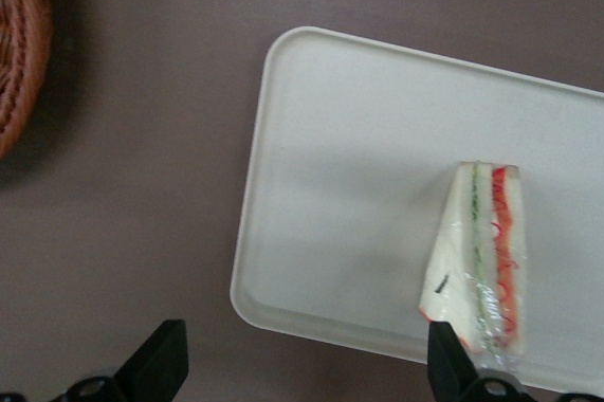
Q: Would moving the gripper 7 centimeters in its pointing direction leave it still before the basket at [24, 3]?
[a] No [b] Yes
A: [b]
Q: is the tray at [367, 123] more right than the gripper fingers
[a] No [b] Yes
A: [b]
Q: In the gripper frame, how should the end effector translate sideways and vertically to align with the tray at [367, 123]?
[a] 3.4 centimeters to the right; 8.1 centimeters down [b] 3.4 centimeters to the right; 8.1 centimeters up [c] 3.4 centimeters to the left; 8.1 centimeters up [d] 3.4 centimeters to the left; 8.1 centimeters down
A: [b]
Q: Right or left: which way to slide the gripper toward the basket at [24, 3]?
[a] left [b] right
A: [a]
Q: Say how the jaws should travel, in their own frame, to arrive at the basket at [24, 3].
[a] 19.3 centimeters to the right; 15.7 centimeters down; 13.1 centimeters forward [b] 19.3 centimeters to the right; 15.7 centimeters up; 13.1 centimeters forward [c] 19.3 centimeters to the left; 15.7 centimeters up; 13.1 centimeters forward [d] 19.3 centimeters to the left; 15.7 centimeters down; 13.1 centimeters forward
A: [c]
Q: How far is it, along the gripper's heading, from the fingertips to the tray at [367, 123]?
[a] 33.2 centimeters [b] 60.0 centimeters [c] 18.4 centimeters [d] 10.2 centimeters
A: [c]
